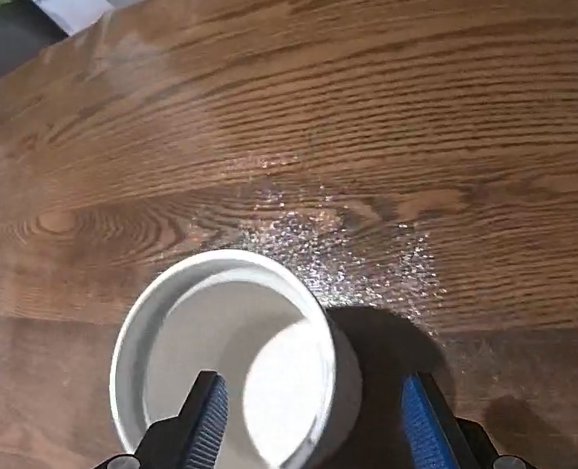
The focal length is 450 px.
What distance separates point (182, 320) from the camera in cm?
16.2

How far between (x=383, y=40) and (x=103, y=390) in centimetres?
26.0

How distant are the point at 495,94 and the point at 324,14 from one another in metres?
0.135

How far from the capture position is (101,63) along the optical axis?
380mm

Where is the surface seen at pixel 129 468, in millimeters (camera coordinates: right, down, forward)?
(-31, 44, 73)

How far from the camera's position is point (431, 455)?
8.6 cm

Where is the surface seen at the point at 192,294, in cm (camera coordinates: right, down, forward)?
(-3.5, 2.1, 15.9)

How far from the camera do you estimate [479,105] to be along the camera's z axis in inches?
8.03

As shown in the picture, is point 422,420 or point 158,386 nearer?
point 422,420

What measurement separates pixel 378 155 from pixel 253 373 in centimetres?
11.9

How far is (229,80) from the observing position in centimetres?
28.5

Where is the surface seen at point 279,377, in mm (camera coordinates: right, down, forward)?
(-4, 60, 181)

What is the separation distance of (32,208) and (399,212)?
0.975ft

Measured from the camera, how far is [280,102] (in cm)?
25.7

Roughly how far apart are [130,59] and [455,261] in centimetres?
32.3

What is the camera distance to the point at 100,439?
216 mm

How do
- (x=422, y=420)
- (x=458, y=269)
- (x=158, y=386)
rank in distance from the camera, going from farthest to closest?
(x=458, y=269) → (x=158, y=386) → (x=422, y=420)

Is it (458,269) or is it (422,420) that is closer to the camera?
(422,420)

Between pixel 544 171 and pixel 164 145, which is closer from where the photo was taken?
pixel 544 171

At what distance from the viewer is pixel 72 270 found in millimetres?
277

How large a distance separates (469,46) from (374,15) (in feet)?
0.227

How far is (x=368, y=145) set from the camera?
22.0 cm

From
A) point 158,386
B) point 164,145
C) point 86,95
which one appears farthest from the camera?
point 86,95
